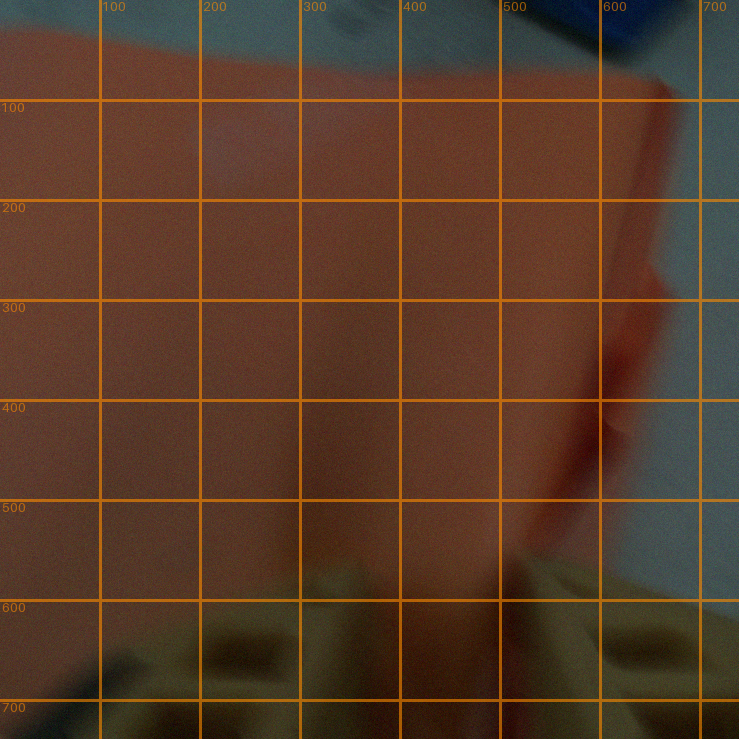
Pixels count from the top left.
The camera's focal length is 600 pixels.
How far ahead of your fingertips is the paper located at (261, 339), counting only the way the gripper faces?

1.2 in

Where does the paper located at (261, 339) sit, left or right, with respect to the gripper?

left

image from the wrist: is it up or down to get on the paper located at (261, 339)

up

